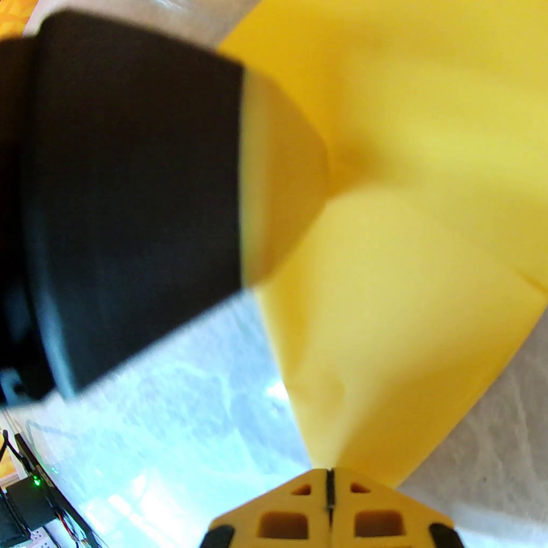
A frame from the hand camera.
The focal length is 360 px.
Tell me the along-axis distance from the gripper's tips to the paper near (x=476, y=128). Report lengths in centimeters.
Ignoring sideways offset, the paper near (x=476, y=128) is ahead of the fingertips along the tool axis by 2.1 cm.

how much do we shift the wrist sideways to center the fingers on the paper near (x=476, y=128)
Report lengths in centimeters.
Measured left/right from the fingertips, the paper near (x=476, y=128) sits 3.2 cm to the right.

